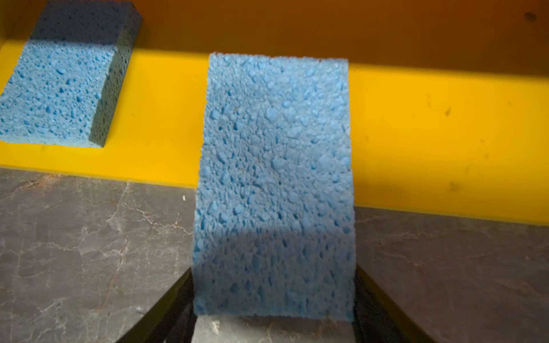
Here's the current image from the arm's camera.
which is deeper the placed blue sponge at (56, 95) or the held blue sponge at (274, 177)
The placed blue sponge
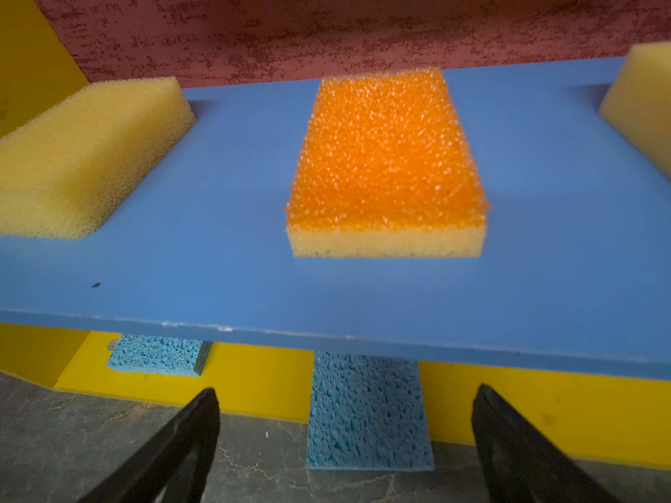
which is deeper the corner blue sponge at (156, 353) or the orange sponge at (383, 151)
The corner blue sponge
